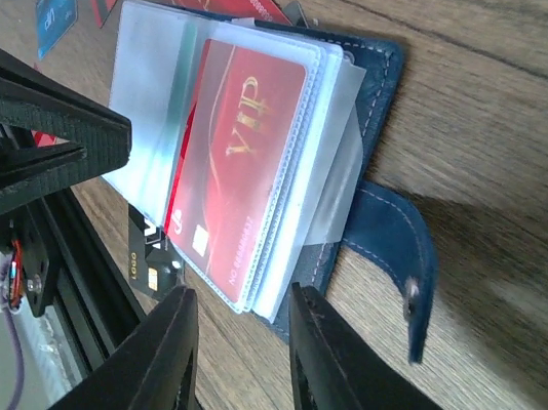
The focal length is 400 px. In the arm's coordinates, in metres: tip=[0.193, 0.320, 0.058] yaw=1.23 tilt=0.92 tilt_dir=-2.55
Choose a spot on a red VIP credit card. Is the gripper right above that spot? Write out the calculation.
Red VIP credit card: at (250, 88)
Going straight down, the gripper lands at: (348, 279)
Offset right in the image ~ -0.024 m
Offset up in the image ~ 0.062 m
Image right, in the arm's axes = (cos(yaw), sin(yaw)) = (cos(1.23), sin(1.23)) = (0.334, 0.942)
Image up, in the arm's axes = (-sin(yaw), cos(yaw)) = (-0.942, 0.334)
Move = offset right * image right + offset up * image up = -0.024 * (0.334, 0.942) + 0.062 * (-0.942, 0.334) = (-0.066, -0.002) m
New position = tip + move = (0.193, 0.320) + (-0.066, -0.002) = (0.127, 0.318) m
Length of the move = sqrt((-0.066)**2 + (-0.002)**2) = 0.066 m
Lined up (within 0.02 m)? 0.066 >= 0.02, so no
